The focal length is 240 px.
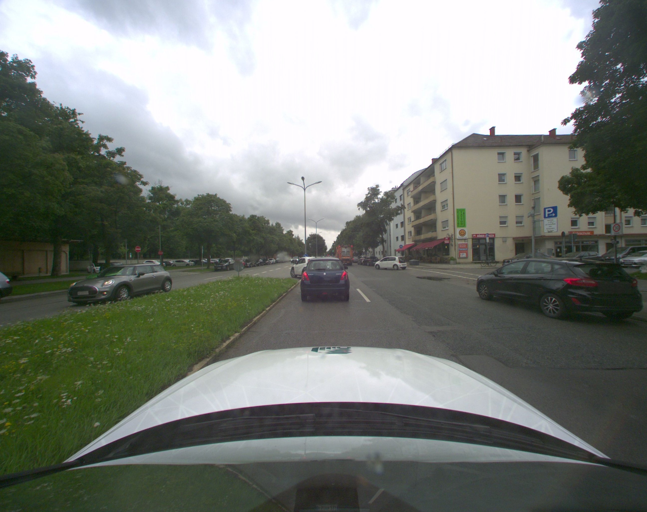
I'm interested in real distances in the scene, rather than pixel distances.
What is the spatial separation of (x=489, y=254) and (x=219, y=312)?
3437 cm

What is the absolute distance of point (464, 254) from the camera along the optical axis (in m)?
30.6

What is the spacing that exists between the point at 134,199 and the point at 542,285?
25946 mm

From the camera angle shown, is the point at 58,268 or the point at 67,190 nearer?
the point at 67,190

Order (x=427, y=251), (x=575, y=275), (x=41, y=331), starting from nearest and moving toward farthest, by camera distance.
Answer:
(x=41, y=331) → (x=575, y=275) → (x=427, y=251)

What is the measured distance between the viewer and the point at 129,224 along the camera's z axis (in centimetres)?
1968

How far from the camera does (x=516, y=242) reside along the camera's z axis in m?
30.8

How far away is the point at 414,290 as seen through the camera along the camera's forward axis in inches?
413

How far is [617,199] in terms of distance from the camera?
43.4ft

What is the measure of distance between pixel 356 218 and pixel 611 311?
189 feet

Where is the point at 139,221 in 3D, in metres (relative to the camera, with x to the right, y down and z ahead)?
(-15.02, -2.59, 19.27)

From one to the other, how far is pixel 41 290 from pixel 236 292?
1418cm

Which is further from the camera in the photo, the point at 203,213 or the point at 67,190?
the point at 203,213

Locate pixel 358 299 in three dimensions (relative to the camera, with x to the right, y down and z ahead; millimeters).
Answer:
(1062, 1533, 8399)

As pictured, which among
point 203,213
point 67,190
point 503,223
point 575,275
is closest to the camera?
point 575,275

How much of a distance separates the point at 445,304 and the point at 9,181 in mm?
19120

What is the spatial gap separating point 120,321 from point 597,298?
33.7ft

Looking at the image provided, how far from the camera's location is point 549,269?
6.16m

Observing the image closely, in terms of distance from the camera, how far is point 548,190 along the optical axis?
29180 mm

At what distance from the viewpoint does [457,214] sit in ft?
101

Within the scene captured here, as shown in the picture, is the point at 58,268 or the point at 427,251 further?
the point at 427,251

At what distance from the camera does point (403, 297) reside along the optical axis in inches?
343

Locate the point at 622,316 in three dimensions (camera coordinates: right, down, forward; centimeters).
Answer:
(697, 144, 573)
